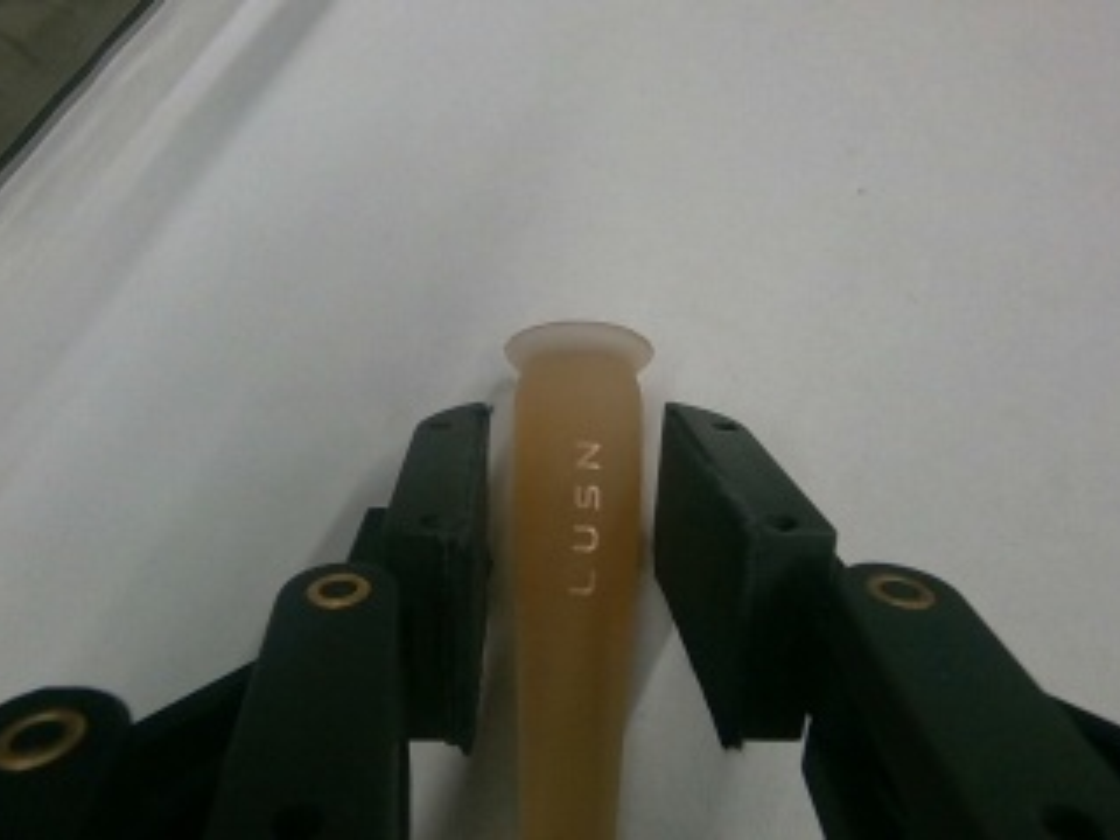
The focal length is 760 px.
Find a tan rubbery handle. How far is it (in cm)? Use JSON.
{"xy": [572, 666], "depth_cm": 8.2}
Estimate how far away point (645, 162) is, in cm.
13.5
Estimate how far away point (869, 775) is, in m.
0.060
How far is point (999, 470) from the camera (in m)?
0.117
